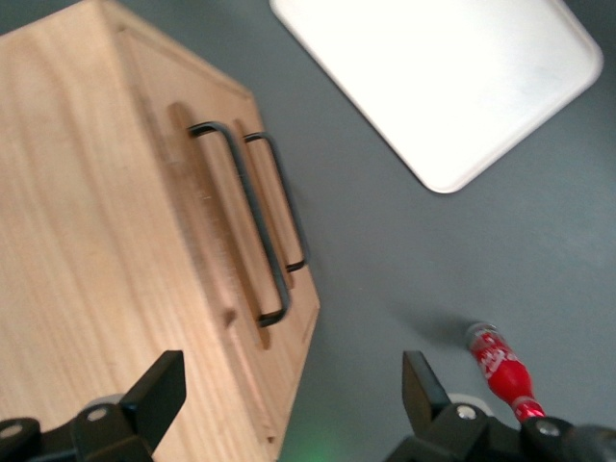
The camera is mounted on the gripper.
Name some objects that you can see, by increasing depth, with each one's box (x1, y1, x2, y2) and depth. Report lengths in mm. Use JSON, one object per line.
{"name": "wooden cabinet", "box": [0, 0, 319, 462], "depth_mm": 231}
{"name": "red soda bottle", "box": [467, 323, 546, 423], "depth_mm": 452}
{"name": "white tray", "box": [270, 0, 603, 192], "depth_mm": 507}

